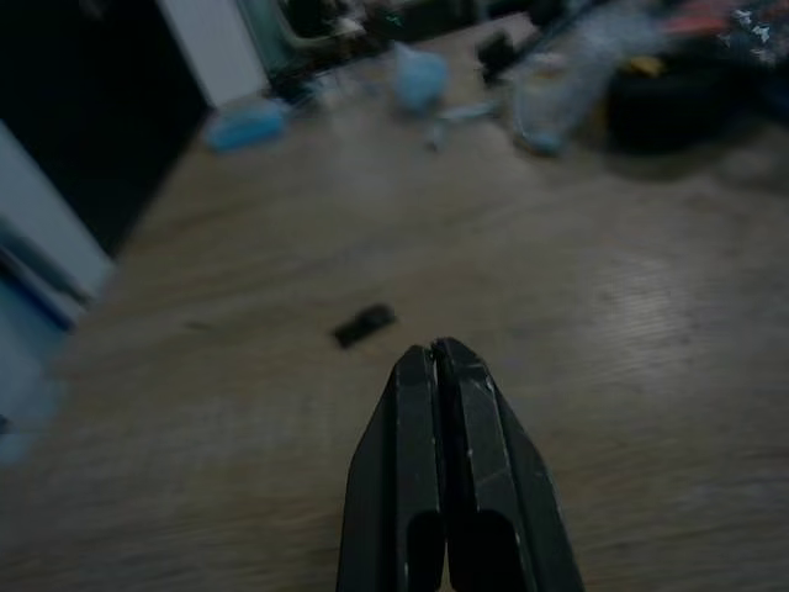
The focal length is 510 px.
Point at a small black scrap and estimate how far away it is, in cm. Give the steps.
Location: (376, 315)
Opposite edges: (337, 339), (390, 309)
Apparent size = sqrt((390 - 337)**2 + (339 - 309)**2) = 61 px
True size ~ 3.3 cm
Depth = focal length * true size / apparent size = 510 * 3.3 / 61 = 27.6 cm
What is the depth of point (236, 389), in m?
0.268
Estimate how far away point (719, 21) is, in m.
0.299
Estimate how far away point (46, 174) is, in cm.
81.5
